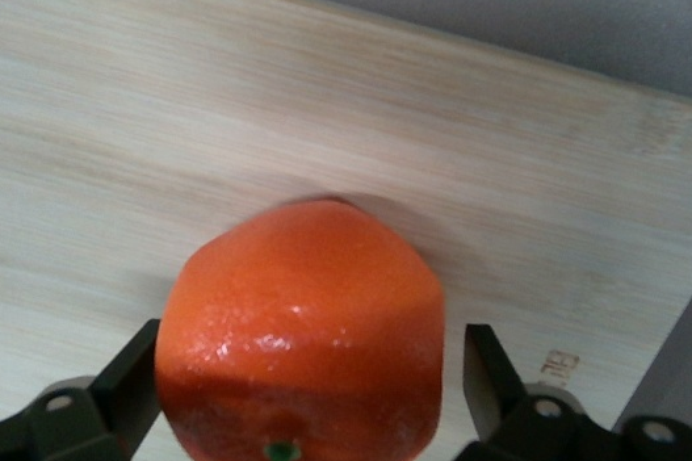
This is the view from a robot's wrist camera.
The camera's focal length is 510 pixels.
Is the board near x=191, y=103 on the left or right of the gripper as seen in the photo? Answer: left
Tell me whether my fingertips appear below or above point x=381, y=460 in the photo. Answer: above
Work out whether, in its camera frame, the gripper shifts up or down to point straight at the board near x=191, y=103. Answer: up
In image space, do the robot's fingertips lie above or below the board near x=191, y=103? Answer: below
